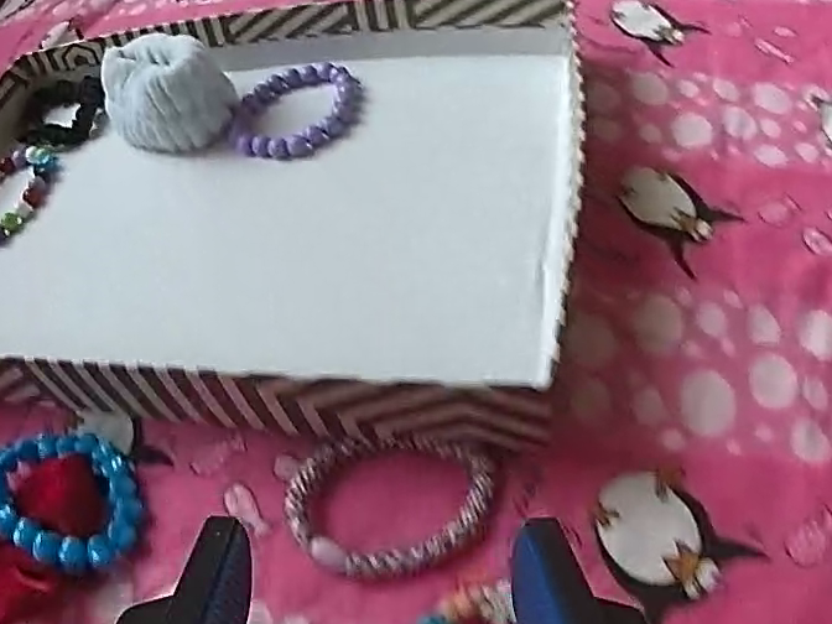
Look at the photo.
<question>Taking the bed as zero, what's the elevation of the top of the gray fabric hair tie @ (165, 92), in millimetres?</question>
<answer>47 millimeters</answer>
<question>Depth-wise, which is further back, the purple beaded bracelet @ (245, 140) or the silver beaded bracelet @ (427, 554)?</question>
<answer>the purple beaded bracelet</answer>
